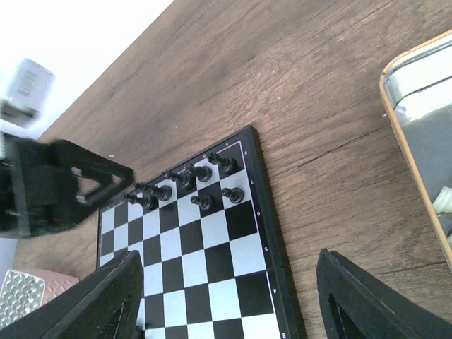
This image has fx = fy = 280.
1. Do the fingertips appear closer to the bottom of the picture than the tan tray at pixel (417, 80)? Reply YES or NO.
YES
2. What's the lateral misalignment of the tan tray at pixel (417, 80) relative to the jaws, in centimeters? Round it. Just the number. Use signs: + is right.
13
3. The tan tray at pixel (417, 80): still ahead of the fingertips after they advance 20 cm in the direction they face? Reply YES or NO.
NO
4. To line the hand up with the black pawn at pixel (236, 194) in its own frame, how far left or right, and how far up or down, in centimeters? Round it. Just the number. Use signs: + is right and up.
[1, -6]
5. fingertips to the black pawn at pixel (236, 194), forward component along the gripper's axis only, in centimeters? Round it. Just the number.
15
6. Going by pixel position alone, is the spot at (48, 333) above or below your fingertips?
below
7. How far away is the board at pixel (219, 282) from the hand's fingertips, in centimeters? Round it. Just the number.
17
